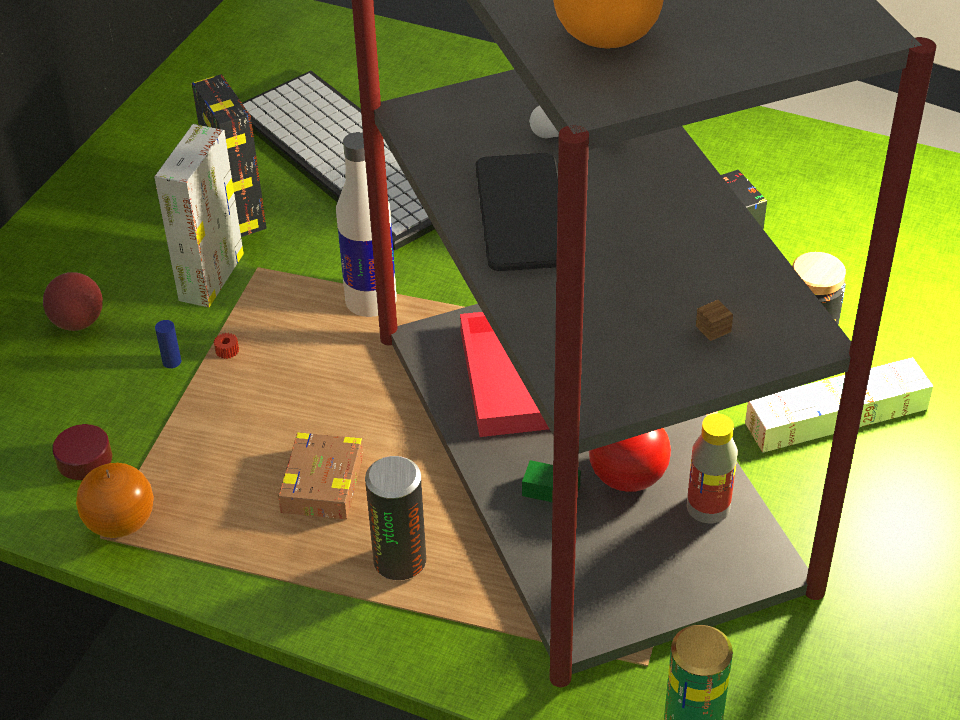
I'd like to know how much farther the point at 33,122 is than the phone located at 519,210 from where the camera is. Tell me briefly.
by 1.7 ft
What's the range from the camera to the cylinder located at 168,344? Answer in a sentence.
The depth is 6.2 ft.
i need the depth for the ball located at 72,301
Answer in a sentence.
It's 6.3 ft away.
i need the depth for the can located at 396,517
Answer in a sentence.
The can located at 396,517 sits about 5.3 ft away.
